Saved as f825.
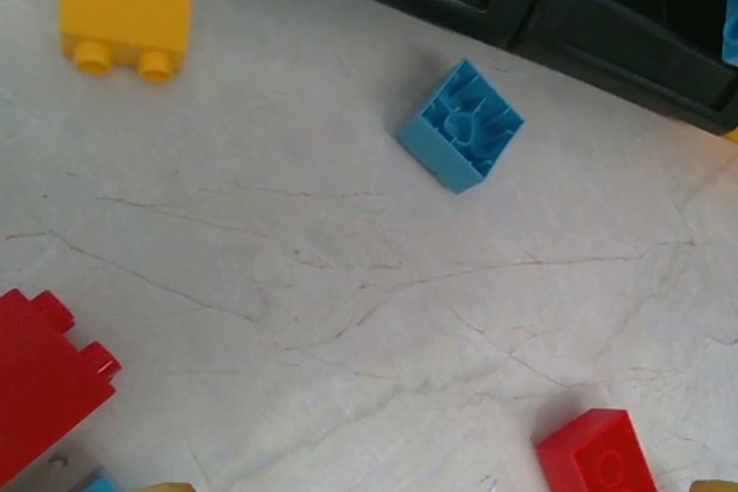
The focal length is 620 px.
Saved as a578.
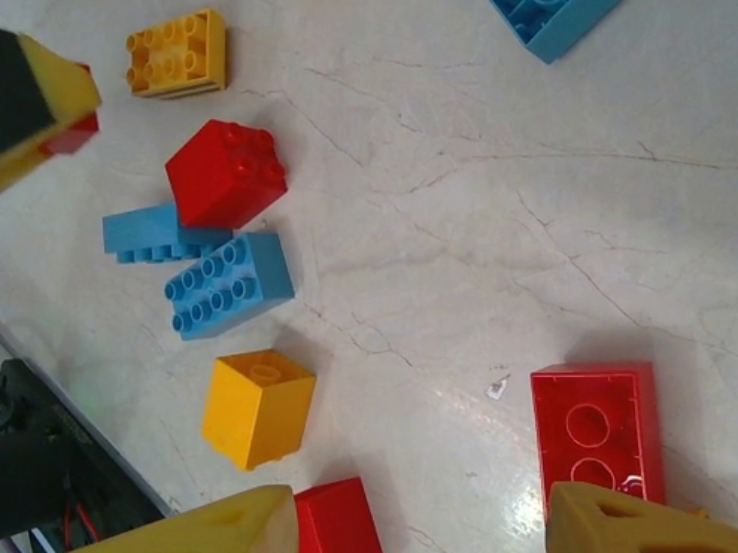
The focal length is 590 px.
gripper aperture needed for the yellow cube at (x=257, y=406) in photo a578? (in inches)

1.7 inches

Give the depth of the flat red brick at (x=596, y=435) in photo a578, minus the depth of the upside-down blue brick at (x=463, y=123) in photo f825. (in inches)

-2.2 inches

